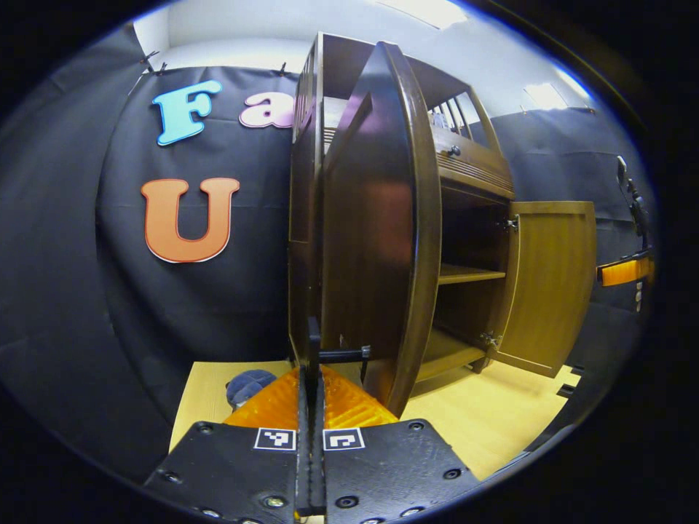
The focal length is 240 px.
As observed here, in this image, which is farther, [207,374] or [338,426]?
[207,374]

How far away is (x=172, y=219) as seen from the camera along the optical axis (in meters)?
0.497

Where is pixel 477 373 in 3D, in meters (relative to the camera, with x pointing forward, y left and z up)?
(0.588, -0.429, -0.395)

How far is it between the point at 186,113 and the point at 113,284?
0.659 m

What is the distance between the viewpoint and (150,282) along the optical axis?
0.469m

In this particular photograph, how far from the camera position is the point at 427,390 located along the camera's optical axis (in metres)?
0.526

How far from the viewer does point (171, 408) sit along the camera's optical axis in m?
0.484

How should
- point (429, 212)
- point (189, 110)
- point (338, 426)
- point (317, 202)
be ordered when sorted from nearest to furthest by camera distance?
point (338, 426) < point (429, 212) < point (317, 202) < point (189, 110)

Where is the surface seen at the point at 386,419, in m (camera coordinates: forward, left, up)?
(0.075, -0.019, -0.073)

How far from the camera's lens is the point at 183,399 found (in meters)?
0.366

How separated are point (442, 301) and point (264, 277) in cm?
61.2

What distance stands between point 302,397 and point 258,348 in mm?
675

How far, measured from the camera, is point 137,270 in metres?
0.442

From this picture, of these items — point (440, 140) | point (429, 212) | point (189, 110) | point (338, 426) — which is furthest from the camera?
point (189, 110)

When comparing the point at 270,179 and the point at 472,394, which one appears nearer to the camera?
the point at 472,394

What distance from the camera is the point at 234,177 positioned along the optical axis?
589mm

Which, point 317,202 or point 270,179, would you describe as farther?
point 270,179

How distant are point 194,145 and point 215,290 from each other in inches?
20.41

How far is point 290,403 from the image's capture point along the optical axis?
0.086 meters

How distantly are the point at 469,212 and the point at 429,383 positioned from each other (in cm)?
58.9

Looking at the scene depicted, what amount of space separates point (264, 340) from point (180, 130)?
832 millimetres

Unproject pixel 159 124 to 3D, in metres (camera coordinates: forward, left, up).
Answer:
(0.428, 0.577, 0.519)

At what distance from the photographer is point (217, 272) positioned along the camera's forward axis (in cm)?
58.2
